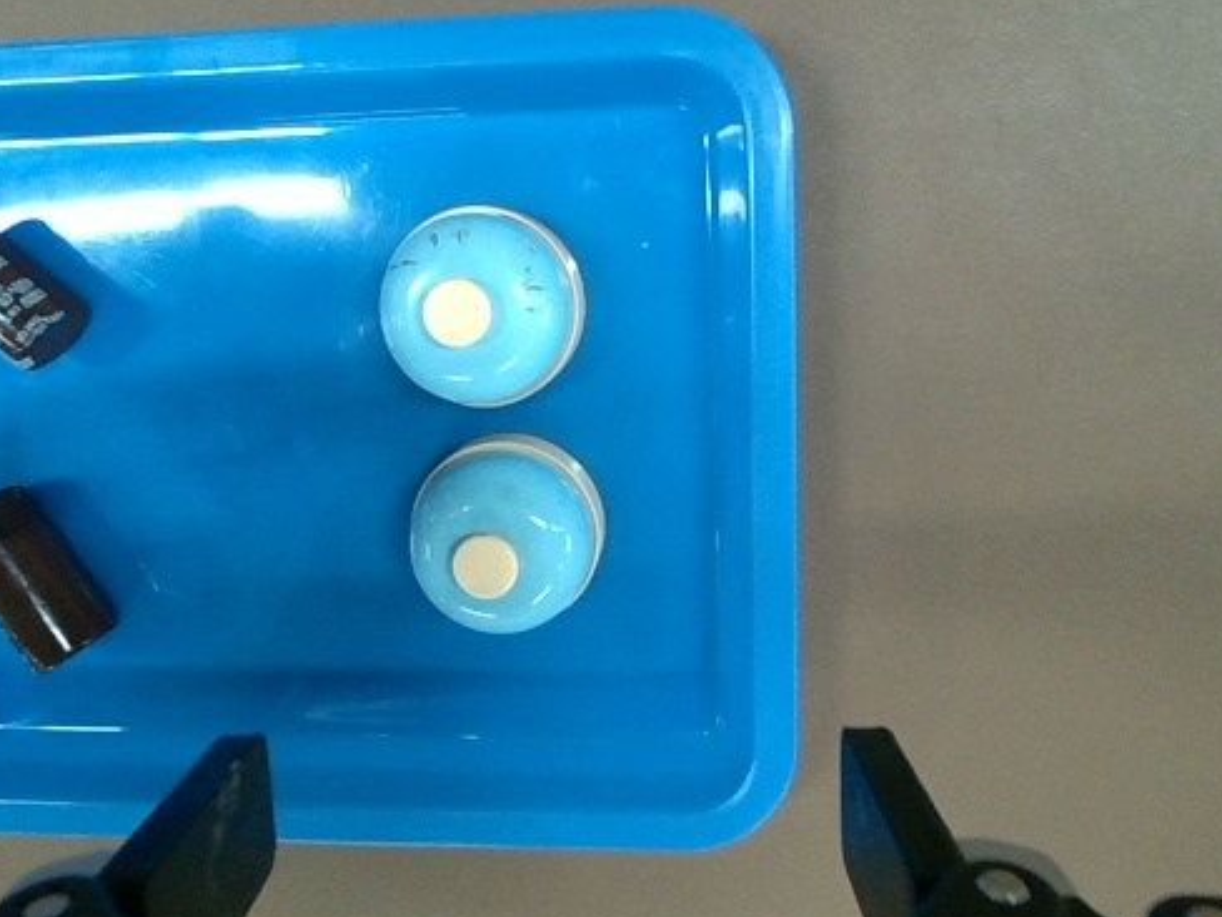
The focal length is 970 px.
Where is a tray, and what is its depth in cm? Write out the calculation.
Pixel: (314, 818)
Opposite edges: (305, 31), (305, 840)
Size in pixels = 840 - 31 = 809 px
True size: about 26.0 cm
Distance = focal length * true size / size in pixels = 970 * 26.0 / 809 = 31.2 cm
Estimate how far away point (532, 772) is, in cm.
33.1
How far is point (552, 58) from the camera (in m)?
0.278
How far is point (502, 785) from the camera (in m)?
0.328
